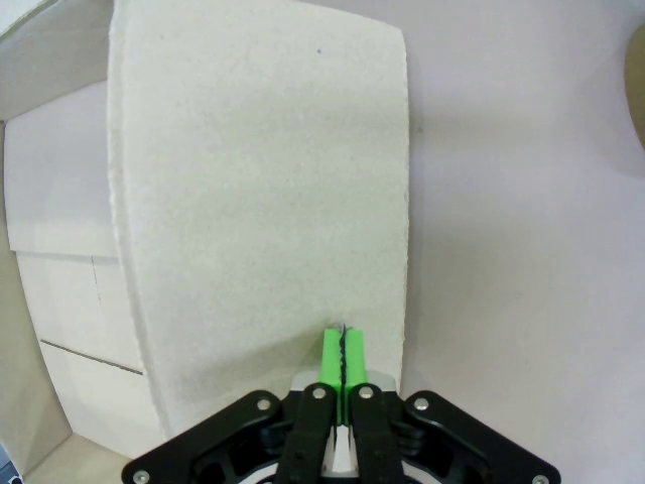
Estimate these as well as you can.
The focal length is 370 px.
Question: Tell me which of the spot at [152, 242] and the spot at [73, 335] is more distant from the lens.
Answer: The spot at [73, 335]

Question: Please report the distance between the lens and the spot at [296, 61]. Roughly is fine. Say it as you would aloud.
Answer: Twelve centimetres

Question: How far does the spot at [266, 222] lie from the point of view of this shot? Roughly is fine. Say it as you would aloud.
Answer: Thirteen centimetres

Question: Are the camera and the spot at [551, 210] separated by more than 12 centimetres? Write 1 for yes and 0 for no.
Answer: 1

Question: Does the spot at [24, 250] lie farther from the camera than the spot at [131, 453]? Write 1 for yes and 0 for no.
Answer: 0

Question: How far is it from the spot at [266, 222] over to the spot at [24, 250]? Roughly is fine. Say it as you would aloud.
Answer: Twenty-eight centimetres

